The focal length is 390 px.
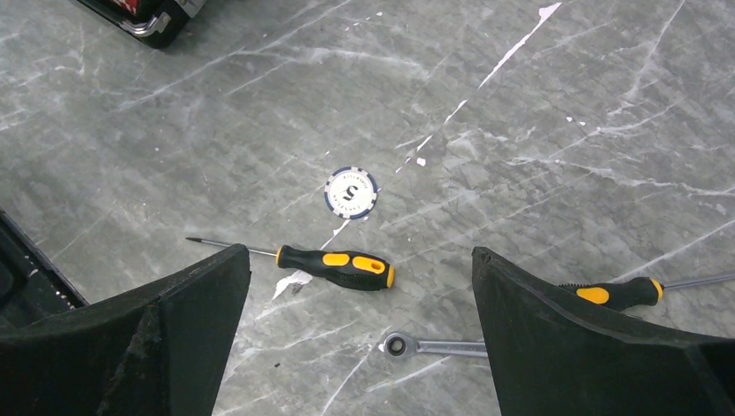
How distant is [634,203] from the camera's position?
0.29 m

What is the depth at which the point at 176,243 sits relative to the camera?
0.30m

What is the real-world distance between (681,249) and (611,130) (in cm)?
10.3

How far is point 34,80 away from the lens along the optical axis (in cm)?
31.6

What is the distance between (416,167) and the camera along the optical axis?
29.7 cm

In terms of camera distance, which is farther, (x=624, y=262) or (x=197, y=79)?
(x=197, y=79)

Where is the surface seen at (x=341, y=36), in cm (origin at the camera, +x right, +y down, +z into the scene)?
(-2.1, -13.9, 31.1)

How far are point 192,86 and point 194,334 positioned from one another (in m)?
0.26

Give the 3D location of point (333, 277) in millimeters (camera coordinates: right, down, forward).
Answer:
(-24, 49, 270)

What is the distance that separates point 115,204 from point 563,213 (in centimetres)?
34.7

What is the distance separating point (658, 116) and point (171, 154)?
0.39 m

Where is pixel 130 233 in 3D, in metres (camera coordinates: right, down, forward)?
(-0.184, 0.020, 0.299)

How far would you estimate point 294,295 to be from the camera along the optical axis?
28.9cm

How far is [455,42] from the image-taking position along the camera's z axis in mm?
308

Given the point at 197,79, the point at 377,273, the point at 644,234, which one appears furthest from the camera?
the point at 197,79

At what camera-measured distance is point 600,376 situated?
63 millimetres

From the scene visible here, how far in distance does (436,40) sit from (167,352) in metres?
0.29

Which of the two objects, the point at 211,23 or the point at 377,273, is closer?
the point at 377,273

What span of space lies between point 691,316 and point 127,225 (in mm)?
432

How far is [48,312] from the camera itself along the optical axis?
292mm

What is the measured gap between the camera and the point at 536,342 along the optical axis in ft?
0.29

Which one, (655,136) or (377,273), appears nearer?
(377,273)

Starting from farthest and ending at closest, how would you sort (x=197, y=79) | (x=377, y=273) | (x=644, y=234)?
(x=197, y=79) > (x=644, y=234) > (x=377, y=273)
